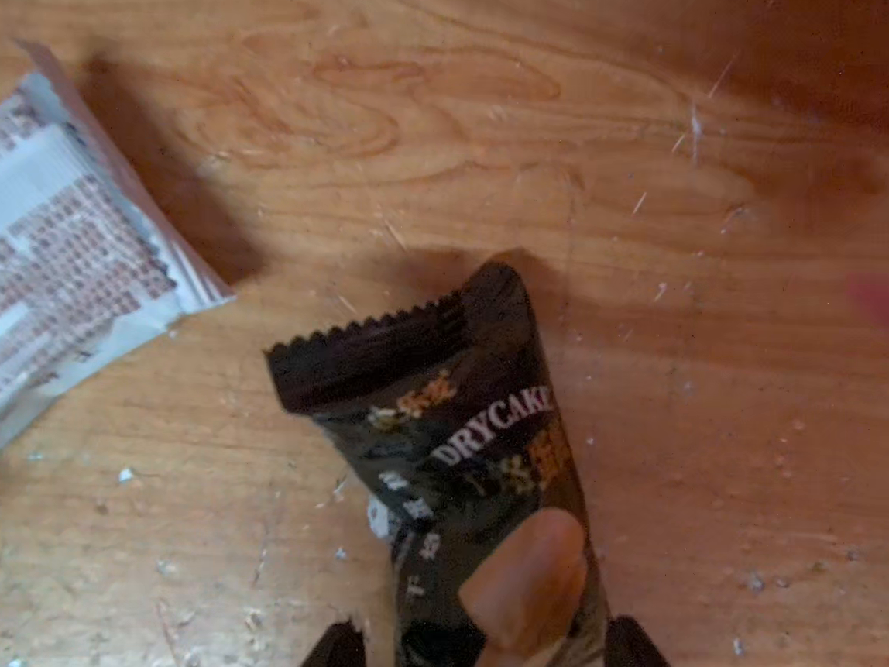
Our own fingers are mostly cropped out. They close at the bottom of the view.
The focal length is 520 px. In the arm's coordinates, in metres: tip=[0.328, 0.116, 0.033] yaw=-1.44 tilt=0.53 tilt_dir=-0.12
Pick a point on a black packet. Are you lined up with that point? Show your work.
Black packet: pixel (407, 434)
Where the gripper would land: (473, 605)
Error right in the picture: about -0.015 m
Error up in the picture: about 0.037 m
Picture right, in the arm's axes = (cos(yaw), sin(yaw)) = (cos(-1.44), sin(-1.44)) = (0.130, -0.991)
Picture up, in the arm's axes = (-sin(yaw), cos(yaw)) = (0.991, 0.130)
Move = error right * picture right + error up * picture up = -0.015 * (0.130, -0.991) + 0.037 * (0.991, 0.130) = (0.035, 0.020) m
Target = tip + move = (0.328, 0.116) + (0.035, 0.020) = (0.363, 0.136) m
Distance to move = sqrt(0.035^2 + 0.020^2) = 0.040 m
Lined up (within 0.02 m)? 0.040 >= 0.02, so no
